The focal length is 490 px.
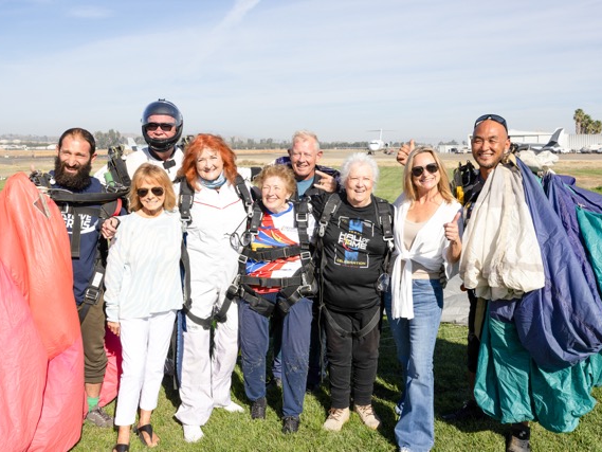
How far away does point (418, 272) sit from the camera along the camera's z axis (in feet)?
11.6

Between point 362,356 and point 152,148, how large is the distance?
2566 mm

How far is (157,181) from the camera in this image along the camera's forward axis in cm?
358

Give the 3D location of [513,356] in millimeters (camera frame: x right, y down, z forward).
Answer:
(1481, 907, 3409)

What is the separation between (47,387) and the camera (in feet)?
11.2

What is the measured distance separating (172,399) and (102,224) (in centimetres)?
183

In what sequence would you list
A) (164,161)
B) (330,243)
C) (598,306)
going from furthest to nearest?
(164,161)
(330,243)
(598,306)

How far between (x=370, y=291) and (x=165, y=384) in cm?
245

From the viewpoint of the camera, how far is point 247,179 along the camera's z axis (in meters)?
4.15

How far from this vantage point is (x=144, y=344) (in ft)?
12.1

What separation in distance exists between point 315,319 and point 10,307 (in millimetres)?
2344

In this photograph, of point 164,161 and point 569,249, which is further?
point 164,161

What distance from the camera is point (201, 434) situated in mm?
3855

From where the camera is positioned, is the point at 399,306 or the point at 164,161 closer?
the point at 399,306

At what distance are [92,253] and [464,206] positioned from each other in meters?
2.95

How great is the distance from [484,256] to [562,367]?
895mm

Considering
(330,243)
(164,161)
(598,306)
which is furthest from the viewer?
(164,161)

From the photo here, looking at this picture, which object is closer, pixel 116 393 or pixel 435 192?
pixel 435 192

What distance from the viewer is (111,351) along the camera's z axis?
430cm

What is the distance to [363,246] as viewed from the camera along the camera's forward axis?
364cm

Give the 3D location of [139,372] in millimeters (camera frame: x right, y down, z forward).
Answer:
(-1231, 1110, 3667)

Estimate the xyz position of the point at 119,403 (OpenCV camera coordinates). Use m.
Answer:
(-1.37, 1.34, 3.63)

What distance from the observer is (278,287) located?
3.79 metres
